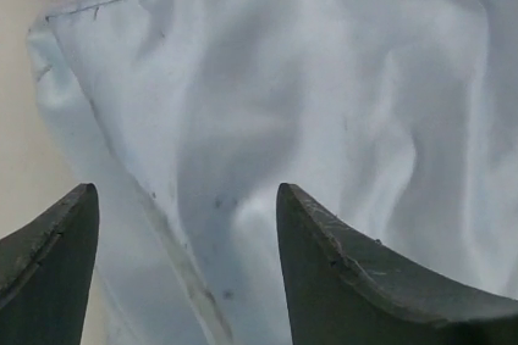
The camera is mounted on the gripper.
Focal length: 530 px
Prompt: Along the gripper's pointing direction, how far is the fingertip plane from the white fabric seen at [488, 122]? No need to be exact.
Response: Approximately 2 in

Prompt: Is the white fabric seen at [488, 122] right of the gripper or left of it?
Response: Right

